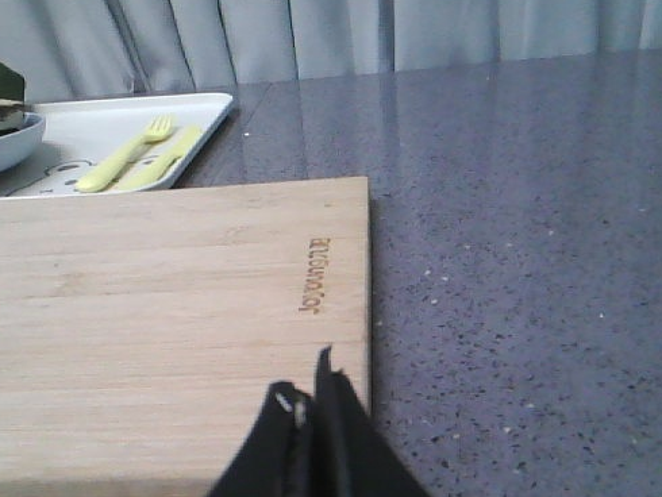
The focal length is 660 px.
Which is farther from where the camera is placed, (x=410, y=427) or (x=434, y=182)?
(x=434, y=182)

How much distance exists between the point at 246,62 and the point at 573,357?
1.905 ft

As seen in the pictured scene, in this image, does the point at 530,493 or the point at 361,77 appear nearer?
the point at 530,493

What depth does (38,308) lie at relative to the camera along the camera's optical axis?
0.294 metres

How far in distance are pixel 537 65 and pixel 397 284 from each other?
47.2cm

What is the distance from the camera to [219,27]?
0.735 meters

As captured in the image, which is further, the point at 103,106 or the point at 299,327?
the point at 103,106

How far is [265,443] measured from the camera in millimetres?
90

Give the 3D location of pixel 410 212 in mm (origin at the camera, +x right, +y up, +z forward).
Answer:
(46, 21, 394)

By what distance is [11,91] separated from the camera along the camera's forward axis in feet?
2.098

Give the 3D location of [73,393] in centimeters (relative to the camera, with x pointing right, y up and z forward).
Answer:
(-9.3, -5.2, 23.7)

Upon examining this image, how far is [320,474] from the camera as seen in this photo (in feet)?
0.305

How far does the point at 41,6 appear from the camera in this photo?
0.736 metres

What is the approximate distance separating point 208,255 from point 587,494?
19.7 cm

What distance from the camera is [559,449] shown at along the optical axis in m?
0.218

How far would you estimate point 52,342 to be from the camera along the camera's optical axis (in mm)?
268

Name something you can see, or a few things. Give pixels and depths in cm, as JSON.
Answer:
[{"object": "wooden cutting board", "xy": [114, 319], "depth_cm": 28.0}]

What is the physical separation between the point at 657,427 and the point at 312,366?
11.5cm
